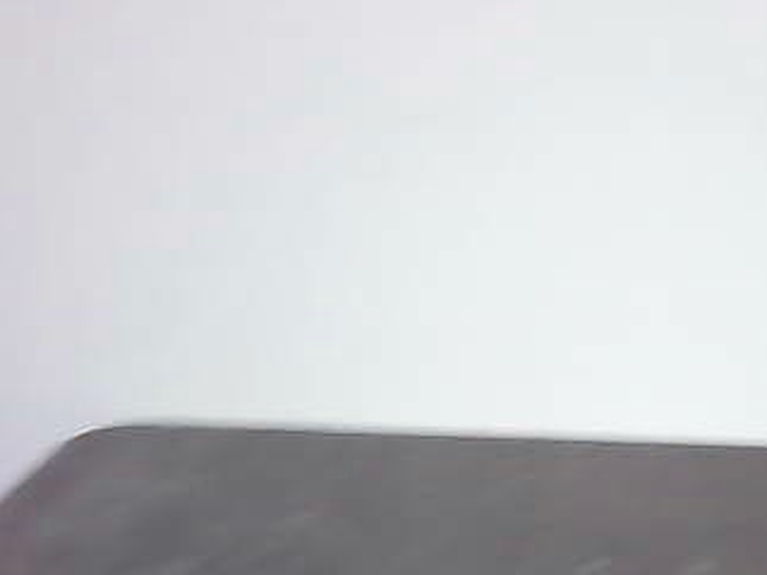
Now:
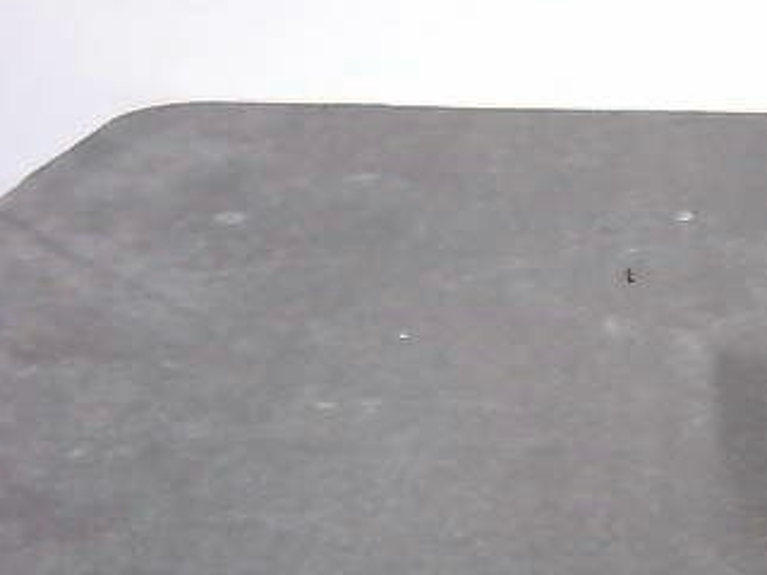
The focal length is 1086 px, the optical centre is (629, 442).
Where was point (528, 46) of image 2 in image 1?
[456, 378]
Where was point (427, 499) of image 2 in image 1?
out of view
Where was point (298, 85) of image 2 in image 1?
[243, 406]
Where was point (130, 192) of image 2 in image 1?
[79, 532]
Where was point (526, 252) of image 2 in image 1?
out of view
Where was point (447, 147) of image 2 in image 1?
[377, 478]
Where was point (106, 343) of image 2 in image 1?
out of view
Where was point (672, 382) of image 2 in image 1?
out of view
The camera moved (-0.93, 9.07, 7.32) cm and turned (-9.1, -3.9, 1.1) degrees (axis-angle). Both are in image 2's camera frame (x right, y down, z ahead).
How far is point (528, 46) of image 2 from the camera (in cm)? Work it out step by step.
In image 1: (456, 378)
Lens distortion: small
Without the rotation = (456, 378) rotated by (9.1, 3.9, -1.1) degrees = (525, 206)
Disparity in y = 206 - 46 = 160 px
Pixels from centre = 206 - 442 = -236 px
Depth = (focal length * move down - pixels from centre * move ahead) / disparity = (1086 * 9.07 - (-236) * 7.32) / 160 = (9850.02 - (-1727.52)) / 160 = 11577.54 / 160 = 72.4 cm
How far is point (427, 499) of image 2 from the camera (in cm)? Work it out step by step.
In image 1: out of view, so can't triangulate
Depth: about 35.6 cm
